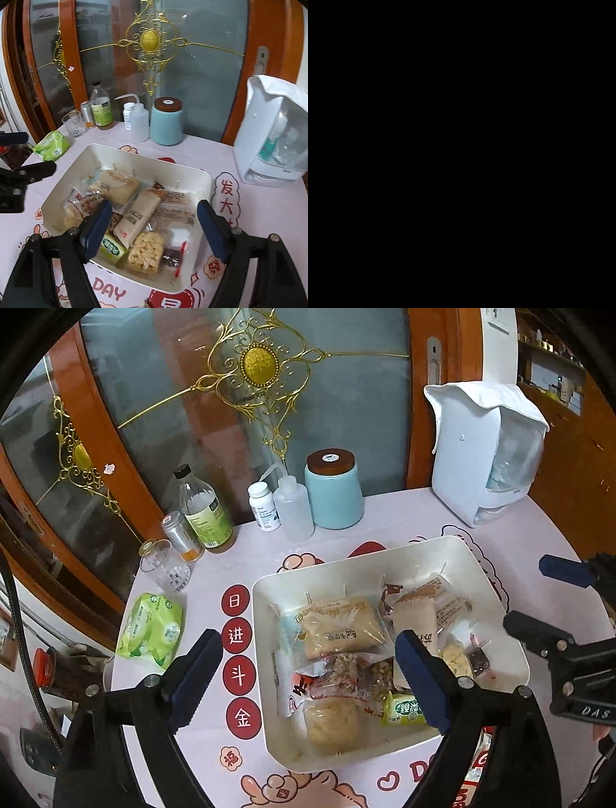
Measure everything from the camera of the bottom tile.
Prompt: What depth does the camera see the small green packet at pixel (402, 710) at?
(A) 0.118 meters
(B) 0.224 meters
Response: B

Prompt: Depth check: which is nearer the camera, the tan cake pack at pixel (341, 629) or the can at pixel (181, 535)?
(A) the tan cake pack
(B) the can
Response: A

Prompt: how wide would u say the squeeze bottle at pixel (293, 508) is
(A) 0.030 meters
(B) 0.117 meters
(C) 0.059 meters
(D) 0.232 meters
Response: C

